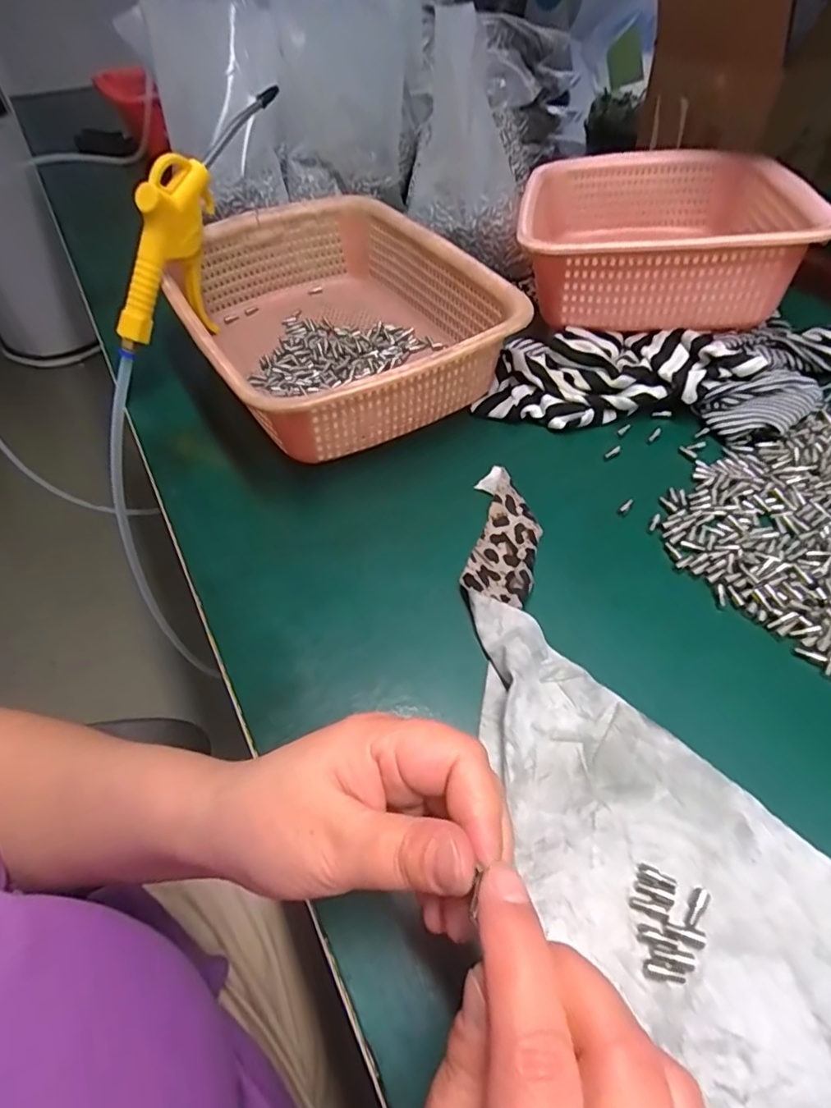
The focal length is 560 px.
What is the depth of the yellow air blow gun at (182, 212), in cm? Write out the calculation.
Edge pixels: (275, 84), (209, 332)
True size ≈ 20.3 cm
Size in the image = √((275 - 209)² + (332 - 84)²) = 257 px
Depth = focal length × true size / size in the image = 560 × 20.3 / 257 = 44.2 cm
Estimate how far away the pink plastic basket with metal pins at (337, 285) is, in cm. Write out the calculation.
Edge pixels: (210, 224), (453, 414)
True size ≈ 25.1 cm
Size in the image = √((453 - 210)² + (414 - 224)²) = 308 px
Depth = focal length × true size / size in the image = 560 × 25.1 / 308 = 45.6 cm
